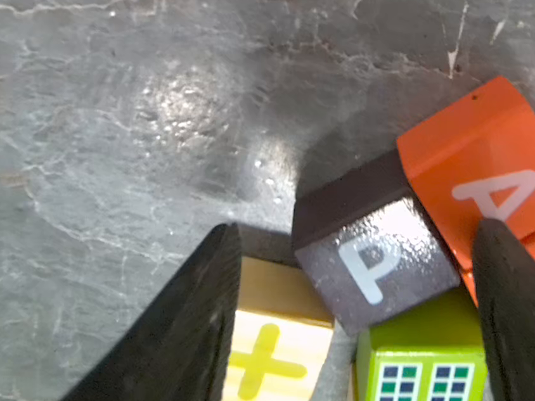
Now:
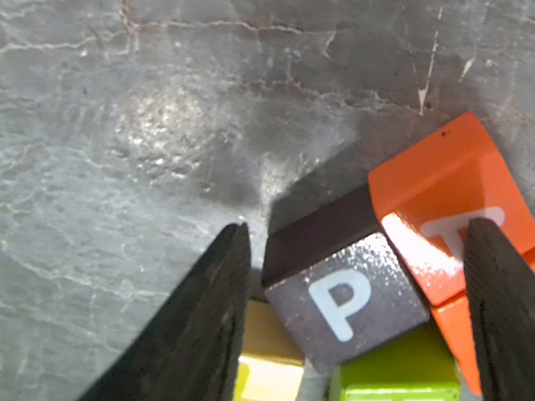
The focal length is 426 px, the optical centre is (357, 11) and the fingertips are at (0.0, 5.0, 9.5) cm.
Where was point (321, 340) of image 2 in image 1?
[350, 302]
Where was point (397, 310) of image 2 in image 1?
[427, 274]
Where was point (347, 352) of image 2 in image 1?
[377, 315]
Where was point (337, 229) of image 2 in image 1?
[366, 193]
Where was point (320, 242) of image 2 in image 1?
[349, 205]
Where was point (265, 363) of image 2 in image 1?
[295, 324]
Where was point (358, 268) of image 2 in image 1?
[388, 232]
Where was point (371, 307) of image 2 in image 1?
[401, 270]
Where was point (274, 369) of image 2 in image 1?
[304, 330]
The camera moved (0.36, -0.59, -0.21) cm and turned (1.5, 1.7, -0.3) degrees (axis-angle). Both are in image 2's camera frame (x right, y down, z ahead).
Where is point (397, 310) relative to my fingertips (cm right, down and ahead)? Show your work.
In image 1: (427, 274)
Lens distortion: small, but non-square pixels can throw off triangulation
Depth by eye ≈ 10.0 cm
Right of the camera ≈ 0.9 cm
Down from the camera ≈ 6.6 cm
Offset = (right, down, depth) − fingertips = (0.9, 6.6, 10.0) − (0.0, 5.0, 9.5) = (0.9, 1.6, 0.5) cm
Between the fingers? maybe
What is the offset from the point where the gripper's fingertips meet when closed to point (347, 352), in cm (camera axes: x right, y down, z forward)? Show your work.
In image 1: (377, 315)
Lens distortion: small, but non-square pixels can throw off triangulation
Depth by eye ≈ 10.2 cm
Right of the camera ≈ -0.2 cm
Down from the camera ≈ 7.7 cm
Offset = (right, down, depth) − fingertips = (-0.2, 7.7, 10.2) − (0.0, 5.0, 9.5) = (-0.2, 2.7, 0.7) cm
Between the fingers? no
